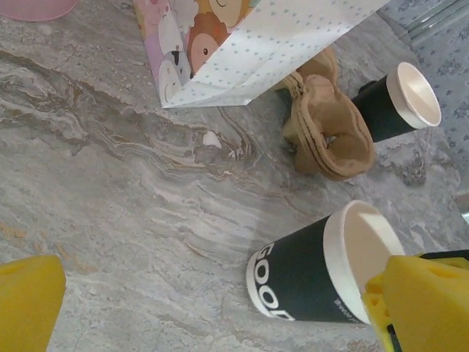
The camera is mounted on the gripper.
Should the jaws be shifted right to match up with the cup @ <310, 275>?
yes
What is the forward (approach-axis) distance from the jaw tips to the cup @ <310, 275>? Reply in plain English.
In the gripper's forward direction, the gap from the tips to the cup @ <310, 275> measures 10.5 centimetres.
image from the wrist: is it up or down to get on the cup @ <310, 275>
Reply in plain English.
In the wrist camera frame, the gripper points at the cup @ <310, 275> by going down.
